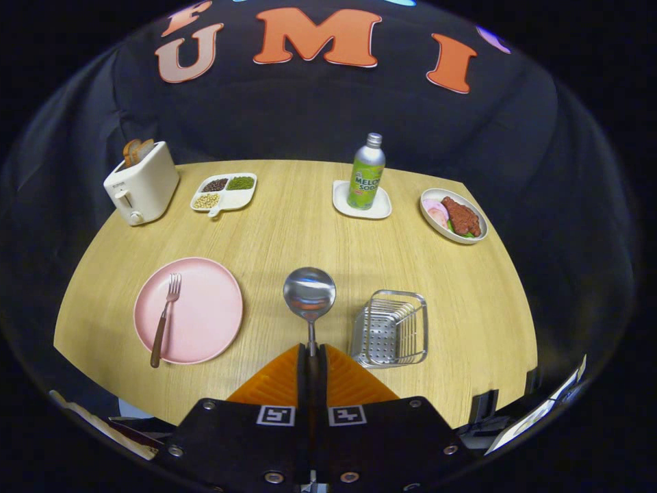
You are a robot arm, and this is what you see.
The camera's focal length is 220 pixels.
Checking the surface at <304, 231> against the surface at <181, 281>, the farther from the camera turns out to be the surface at <304, 231>.
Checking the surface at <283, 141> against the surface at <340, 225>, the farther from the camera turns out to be the surface at <283, 141>.
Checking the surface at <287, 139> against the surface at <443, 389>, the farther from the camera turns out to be the surface at <287, 139>.
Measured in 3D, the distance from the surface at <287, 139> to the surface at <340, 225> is 448 mm.
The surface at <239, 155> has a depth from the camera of 728 mm.
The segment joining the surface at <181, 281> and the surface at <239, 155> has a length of 614 mm.
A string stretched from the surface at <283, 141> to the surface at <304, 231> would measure 456 mm.
